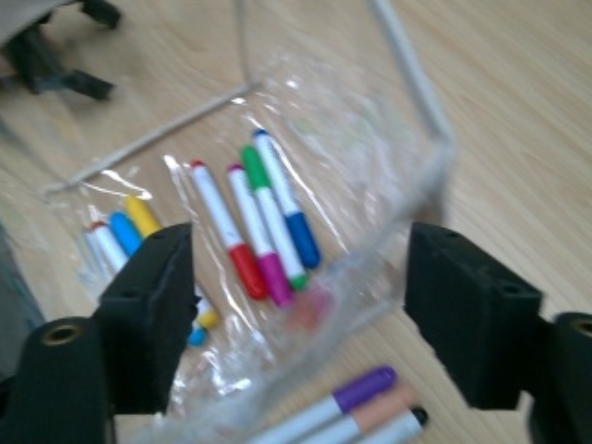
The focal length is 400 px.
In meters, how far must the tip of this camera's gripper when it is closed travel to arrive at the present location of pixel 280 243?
0.21

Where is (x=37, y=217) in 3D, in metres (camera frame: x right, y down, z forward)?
(-0.234, -0.004, 0.347)

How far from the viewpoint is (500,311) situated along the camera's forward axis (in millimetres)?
71

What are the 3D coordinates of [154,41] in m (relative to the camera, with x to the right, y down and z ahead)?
(-0.151, -0.193, 0.418)

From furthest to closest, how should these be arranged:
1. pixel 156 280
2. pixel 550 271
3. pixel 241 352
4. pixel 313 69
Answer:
pixel 313 69
pixel 550 271
pixel 241 352
pixel 156 280

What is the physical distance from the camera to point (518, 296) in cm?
7.0

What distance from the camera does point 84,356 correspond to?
59 mm

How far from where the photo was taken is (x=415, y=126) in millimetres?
377

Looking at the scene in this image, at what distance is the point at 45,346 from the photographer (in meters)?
0.06

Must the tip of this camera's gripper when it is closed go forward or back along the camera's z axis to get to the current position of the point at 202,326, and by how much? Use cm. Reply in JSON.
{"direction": "forward", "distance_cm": 19.0}

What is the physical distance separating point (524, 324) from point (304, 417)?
24.0 cm

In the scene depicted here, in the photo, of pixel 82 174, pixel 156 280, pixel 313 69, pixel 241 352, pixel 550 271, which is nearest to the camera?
pixel 156 280

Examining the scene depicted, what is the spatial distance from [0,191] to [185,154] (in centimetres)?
17.8

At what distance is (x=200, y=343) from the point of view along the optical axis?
303 millimetres

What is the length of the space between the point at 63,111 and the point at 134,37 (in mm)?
111

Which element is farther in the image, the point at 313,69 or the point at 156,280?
the point at 313,69

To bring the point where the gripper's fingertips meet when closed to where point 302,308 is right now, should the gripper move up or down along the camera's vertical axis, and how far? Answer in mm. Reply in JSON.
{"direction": "down", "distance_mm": 60}

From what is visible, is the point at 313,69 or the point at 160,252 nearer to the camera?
the point at 160,252

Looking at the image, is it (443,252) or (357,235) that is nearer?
(443,252)

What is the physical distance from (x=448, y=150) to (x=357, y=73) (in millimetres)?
306

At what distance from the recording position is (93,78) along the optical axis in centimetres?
36.5

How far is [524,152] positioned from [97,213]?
1.251 feet

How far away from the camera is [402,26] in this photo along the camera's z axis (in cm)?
42.0

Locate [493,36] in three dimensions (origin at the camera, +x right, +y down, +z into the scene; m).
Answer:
(0.196, -0.186, 0.413)

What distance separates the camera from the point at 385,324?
31.3 cm

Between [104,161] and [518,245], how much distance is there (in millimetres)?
365

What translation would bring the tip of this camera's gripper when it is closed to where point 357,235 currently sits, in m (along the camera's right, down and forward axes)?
(0.050, 0.005, 0.226)
